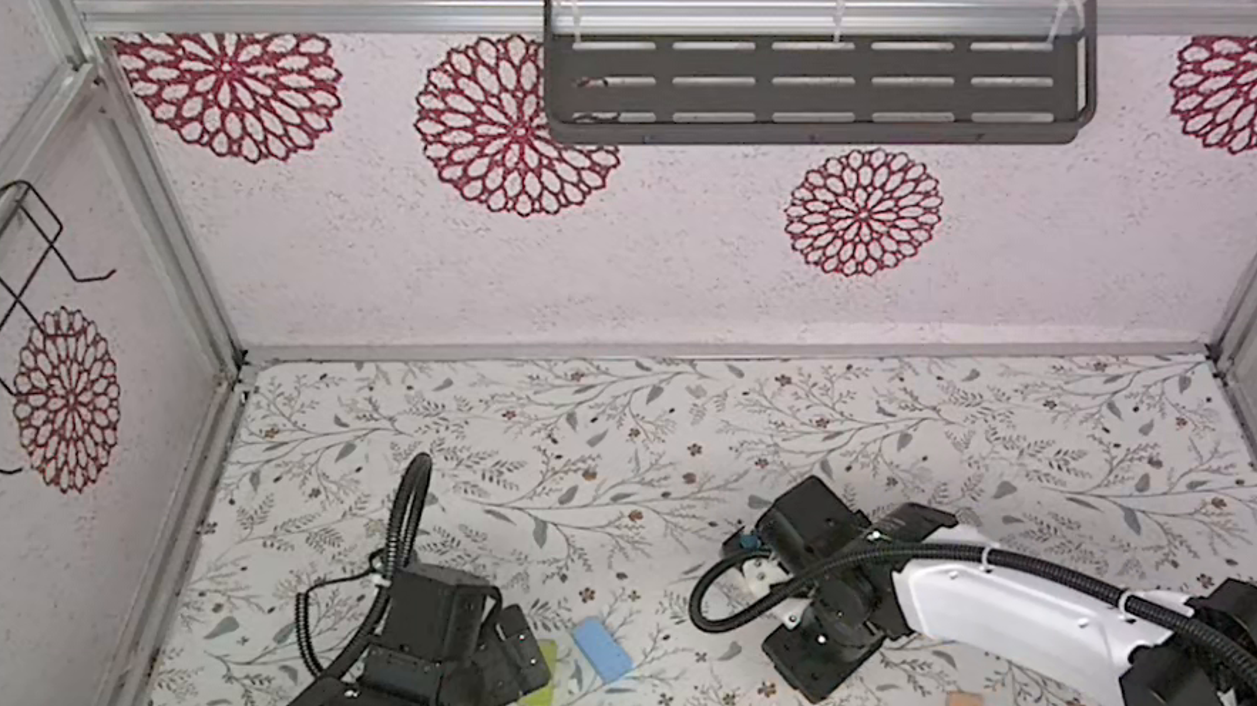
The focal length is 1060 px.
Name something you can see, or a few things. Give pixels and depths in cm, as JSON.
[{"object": "blue wood block", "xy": [607, 654], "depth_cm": 98.3}]
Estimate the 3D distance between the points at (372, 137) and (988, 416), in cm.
72.1
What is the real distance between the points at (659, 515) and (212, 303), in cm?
57.3
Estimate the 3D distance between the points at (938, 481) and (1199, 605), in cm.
58.5
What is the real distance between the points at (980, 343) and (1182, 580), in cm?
37.0
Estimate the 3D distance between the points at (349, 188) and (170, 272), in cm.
22.7
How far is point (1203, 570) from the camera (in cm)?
105.2
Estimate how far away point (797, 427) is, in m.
1.173
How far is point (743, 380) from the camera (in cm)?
121.7
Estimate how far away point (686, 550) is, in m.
1.068
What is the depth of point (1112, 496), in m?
1.116
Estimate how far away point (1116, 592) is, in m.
0.571
